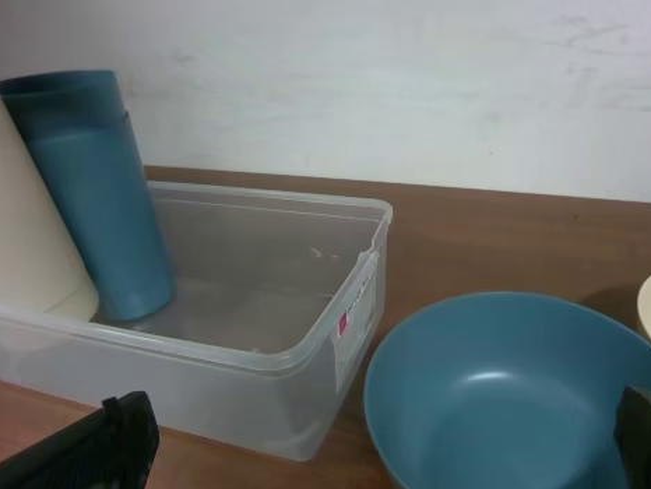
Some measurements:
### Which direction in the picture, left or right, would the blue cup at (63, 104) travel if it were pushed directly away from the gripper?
left

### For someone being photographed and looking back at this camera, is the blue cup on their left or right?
right

